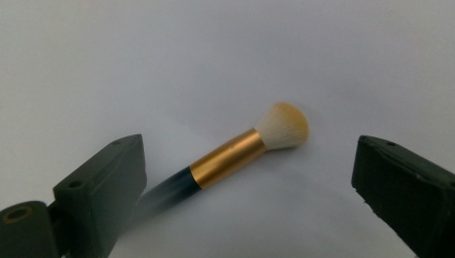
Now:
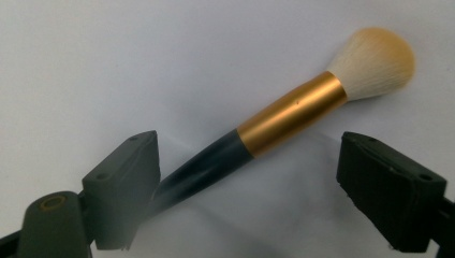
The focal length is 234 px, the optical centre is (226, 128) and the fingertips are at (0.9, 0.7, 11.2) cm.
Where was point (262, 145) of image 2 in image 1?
[207, 178]
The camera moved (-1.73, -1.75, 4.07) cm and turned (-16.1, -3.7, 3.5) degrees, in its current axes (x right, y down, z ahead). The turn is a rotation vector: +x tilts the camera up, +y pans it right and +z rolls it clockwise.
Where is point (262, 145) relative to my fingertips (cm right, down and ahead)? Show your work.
Match in image 1: (207, 178)
Lens distortion: small
Without the rotation = (207, 178) rotated by (16.1, 3.7, -3.5) degrees = (223, 112)
Shift in x = 223 − 262 = -39 px
Pixels from centre = 223 − 226 = -3 px
Depth = (focal length × move right − pixels from centre × move ahead) / shift = (234 × (-1.73) − (-3) × 4.07) / (-39) = (-404.82 − (-12.21)) / (-39) = -392.61 / (-39) = 10.1 cm
Right of the camera = (x − centre x) × depth / focal length = (262 − 226) × 10.1 / 234 = 1.6 cm
Down from the camera = (y − centre y) × depth / focal length = (145 − 128) × 10.1 / 234 = 0.7 cm
From the fingertips = (right, down, depth) − fingertips = (1.6, 0.7, 10.1) − (0.9, 0.7, 11.2) = (0.7, 0.0, -1.1) cm
Between the fingers? yes
